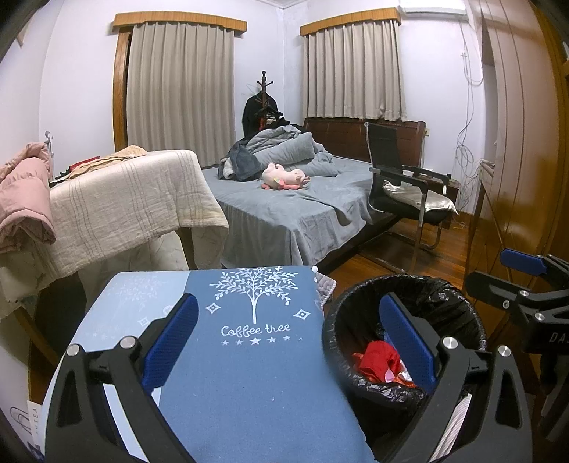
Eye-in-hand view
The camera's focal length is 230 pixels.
- Along the viewing direction, how far away is the surface at x=164, y=127 in meters? Tell me briefly.
- Close to 2.18 m.
- What's the distance to the surface at x=297, y=66 from the camera position in meters? Tell me briefly.
- The surface at x=297, y=66 sits about 2.88 m away.
- From where this photo was taken, how far away is the surface at x=405, y=300 in meters? Tell me briefly.
- Maybe 0.49 m.
- What's the depth to the surface at x=132, y=305 in meters? Tell me briefly.
- About 0.43 m from the camera.
- Can you estimate how far the surface at x=405, y=300 is from the surface at x=297, y=66 in meters? Tell me briefly.
- Approximately 3.67 m.
- please estimate depth for the surface at x=149, y=257
Use meters. Tell me briefly.
- I'd estimate 1.55 m.
